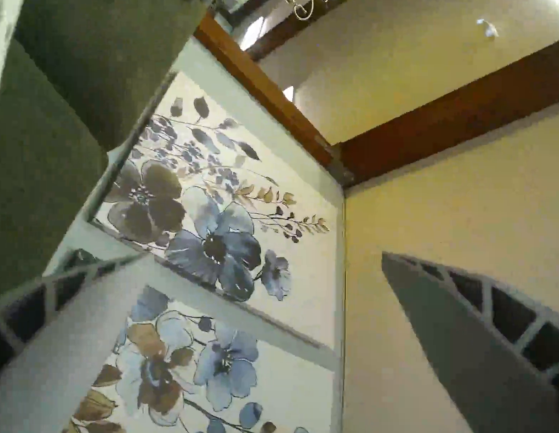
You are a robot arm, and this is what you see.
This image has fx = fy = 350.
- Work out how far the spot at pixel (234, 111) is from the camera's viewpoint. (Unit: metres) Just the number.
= 1.710
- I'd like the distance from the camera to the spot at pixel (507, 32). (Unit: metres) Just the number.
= 2.177
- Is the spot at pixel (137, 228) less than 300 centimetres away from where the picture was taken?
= Yes.
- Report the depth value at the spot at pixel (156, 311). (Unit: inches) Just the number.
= 41.8
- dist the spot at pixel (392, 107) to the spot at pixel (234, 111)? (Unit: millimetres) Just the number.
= 1475
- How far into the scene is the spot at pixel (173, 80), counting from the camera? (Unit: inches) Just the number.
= 55.8
